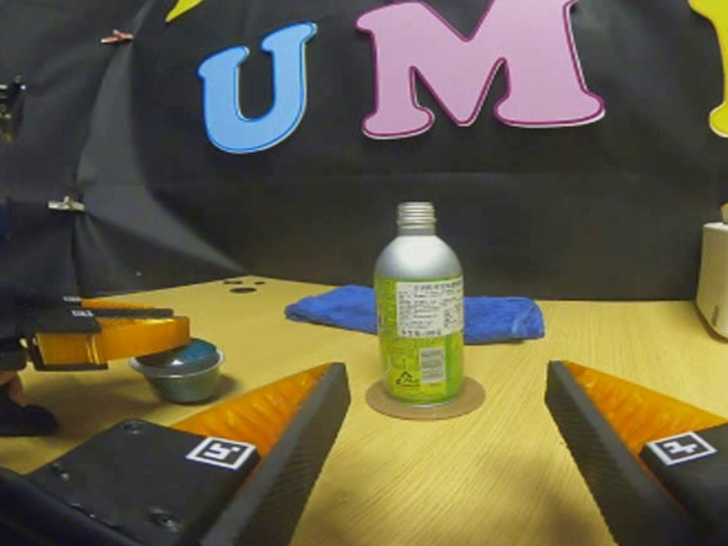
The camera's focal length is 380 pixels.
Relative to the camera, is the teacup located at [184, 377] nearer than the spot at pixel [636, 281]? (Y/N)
Y
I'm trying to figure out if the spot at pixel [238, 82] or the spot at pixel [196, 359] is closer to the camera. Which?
The spot at pixel [196, 359]
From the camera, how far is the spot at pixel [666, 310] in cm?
37.0cm
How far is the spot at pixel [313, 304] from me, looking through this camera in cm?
50.4cm
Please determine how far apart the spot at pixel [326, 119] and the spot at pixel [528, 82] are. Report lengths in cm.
33.3cm
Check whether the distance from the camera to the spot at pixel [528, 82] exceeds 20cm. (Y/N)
Y
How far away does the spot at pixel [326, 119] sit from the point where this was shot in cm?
58.2cm
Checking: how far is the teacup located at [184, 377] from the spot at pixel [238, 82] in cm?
67.0cm
